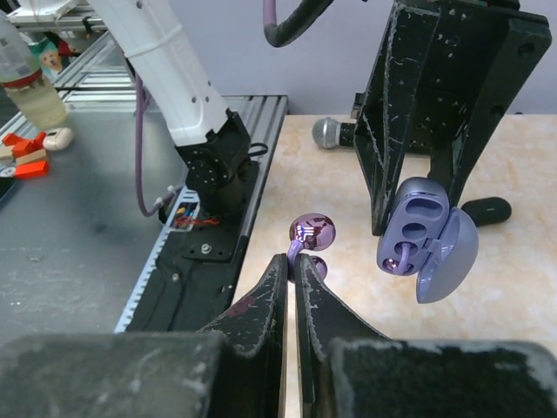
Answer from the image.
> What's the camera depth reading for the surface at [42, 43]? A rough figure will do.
Looks like 183 cm.
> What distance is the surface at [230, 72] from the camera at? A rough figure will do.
76 cm.
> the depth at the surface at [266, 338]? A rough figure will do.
Approximately 7 cm.
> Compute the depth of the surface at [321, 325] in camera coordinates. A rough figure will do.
Close to 8 cm.
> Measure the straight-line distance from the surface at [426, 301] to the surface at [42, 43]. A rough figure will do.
Looks like 218 cm.
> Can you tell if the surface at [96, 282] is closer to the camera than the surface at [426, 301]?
no
